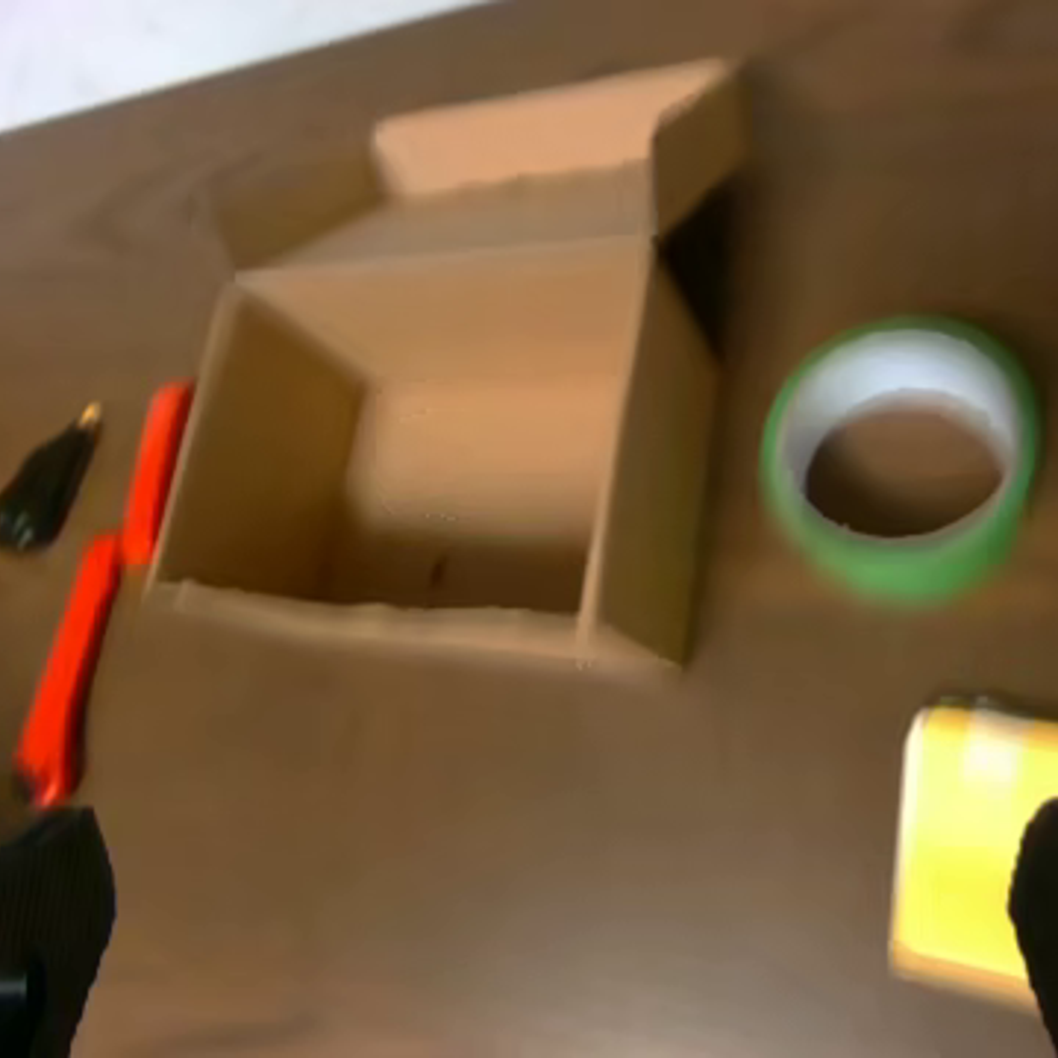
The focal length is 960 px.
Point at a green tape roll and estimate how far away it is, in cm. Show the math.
Pixel: (912, 362)
Opposite edges: (773, 412), (1027, 496)
Apparent size = √((1027 − 773)² + (496 − 412)²) = 268 px
True size ≈ 8.9 cm
Distance = focal length × true size ÷ apparent size = 960 × 8.9 ÷ 268 = 31.9 cm
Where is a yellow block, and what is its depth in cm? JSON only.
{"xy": [991, 762], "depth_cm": 31.4}
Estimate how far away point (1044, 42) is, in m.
0.392
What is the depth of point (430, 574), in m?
0.439
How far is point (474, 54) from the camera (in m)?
0.524
